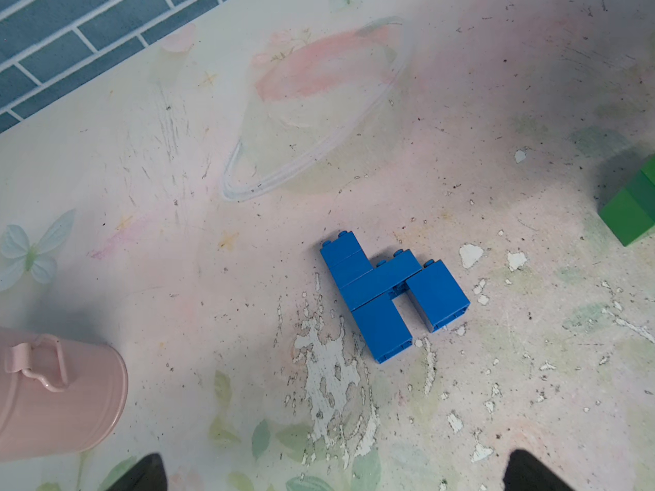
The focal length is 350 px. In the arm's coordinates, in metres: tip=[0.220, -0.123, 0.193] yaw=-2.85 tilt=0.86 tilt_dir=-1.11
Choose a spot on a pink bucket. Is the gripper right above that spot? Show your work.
Pink bucket: at (56, 393)
Where the gripper would land: (381, 423)
Error right in the picture ≈ -0.233 m
Error up in the picture ≈ 0.020 m
Picture right, in the arm's axes = (cos(yaw), sin(yaw)) = (cos(-2.85), sin(-2.85)) = (-0.958, -0.287)
Picture up, in the arm's axes = (-sin(yaw), cos(yaw)) = (0.287, -0.958)
Move = error right * picture right + error up * picture up = -0.233 * (-0.958, -0.287) + 0.020 * (0.287, -0.958) = (0.229, 0.048) m
New position = tip + move = (0.220, -0.123) + (0.229, 0.048) = (0.449, -0.075) m
Length of the move = sqrt(0.229^2 + 0.048^2) = 0.234 m
Lined up (within 0.02 m)? 0.234 >= 0.02, so no
